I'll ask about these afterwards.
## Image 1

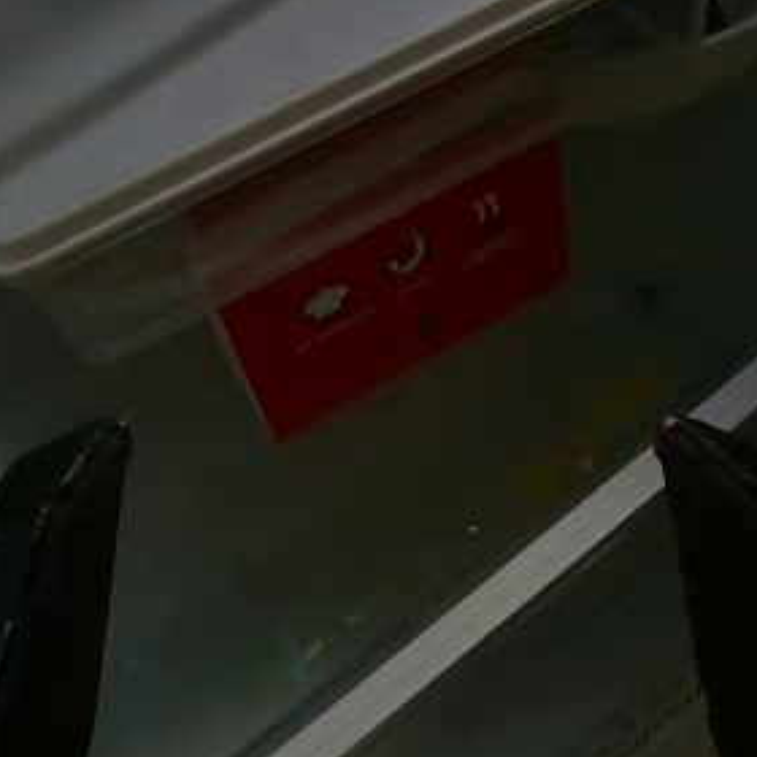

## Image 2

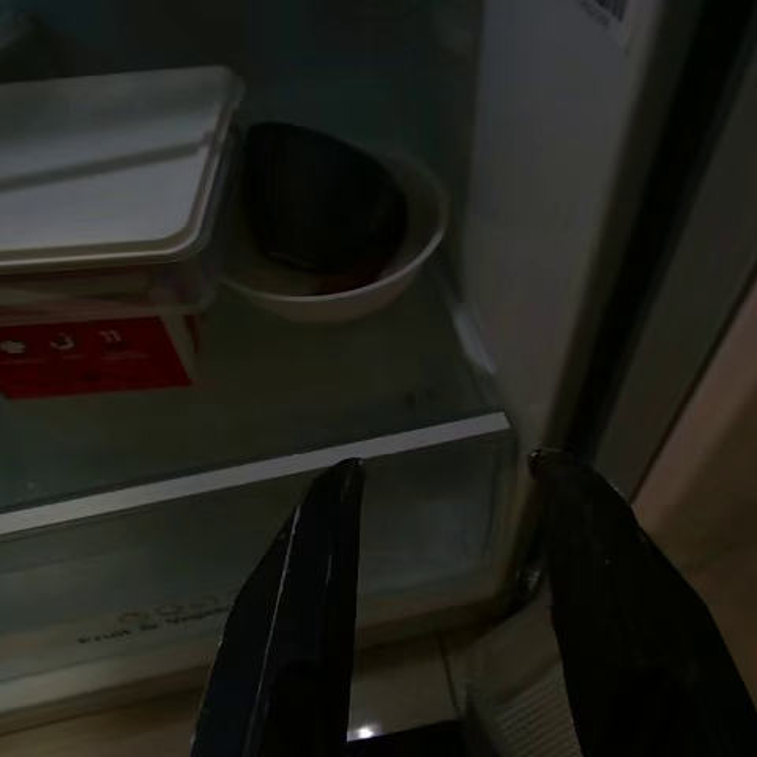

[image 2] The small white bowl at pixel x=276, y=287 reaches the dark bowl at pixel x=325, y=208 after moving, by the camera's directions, 26 mm right, 47 mm up and 11 mm forward.
